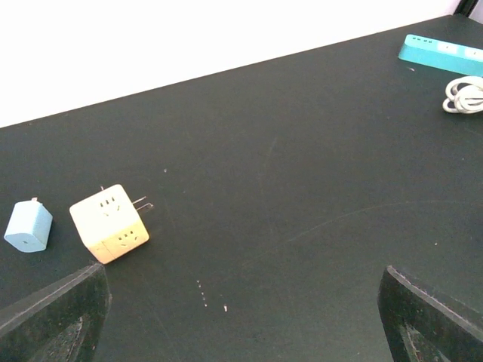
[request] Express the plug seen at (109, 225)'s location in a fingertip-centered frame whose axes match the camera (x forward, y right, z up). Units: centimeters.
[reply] (20.0, -13.4, -1.0)
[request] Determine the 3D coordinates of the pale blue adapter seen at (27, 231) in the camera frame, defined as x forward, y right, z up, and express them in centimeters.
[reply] (30.7, -22.5, -5.1)
